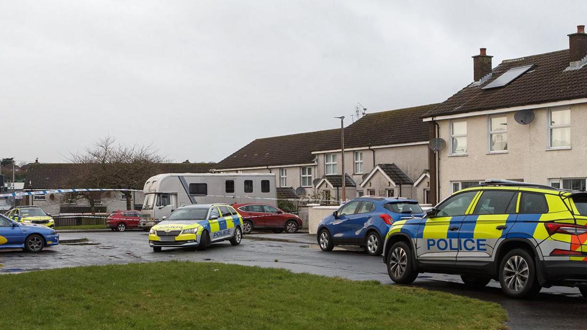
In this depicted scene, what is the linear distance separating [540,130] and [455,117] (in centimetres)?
431

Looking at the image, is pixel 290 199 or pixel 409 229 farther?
pixel 290 199

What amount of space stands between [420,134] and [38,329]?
37.6m

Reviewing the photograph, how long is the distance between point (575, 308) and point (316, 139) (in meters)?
48.3

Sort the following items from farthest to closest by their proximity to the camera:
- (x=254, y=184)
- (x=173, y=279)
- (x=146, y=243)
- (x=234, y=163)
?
1. (x=234, y=163)
2. (x=254, y=184)
3. (x=146, y=243)
4. (x=173, y=279)

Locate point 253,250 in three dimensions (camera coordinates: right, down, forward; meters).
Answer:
(-1.20, 2.59, 22.83)

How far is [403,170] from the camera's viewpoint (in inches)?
1759

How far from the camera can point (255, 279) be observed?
41.9ft

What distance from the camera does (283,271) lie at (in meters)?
13.8

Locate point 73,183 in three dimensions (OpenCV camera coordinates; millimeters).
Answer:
(-17613, 1450, 60375)

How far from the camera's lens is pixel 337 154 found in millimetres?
51375

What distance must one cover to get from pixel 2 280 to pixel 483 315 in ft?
25.0

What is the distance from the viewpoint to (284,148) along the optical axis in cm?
6047

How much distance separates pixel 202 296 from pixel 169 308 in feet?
3.42

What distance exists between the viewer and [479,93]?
3284 centimetres

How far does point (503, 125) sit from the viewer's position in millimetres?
30328

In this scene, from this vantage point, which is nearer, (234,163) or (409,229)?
(409,229)

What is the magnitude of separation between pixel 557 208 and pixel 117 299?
249 inches

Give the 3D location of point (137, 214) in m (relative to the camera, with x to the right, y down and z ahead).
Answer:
(-9.17, 2.88, 44.19)

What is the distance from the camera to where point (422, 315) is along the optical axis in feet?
31.2

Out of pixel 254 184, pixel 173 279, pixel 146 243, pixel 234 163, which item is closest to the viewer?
pixel 173 279

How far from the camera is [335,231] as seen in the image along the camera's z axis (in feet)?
72.8

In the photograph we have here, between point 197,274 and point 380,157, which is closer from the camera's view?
point 197,274
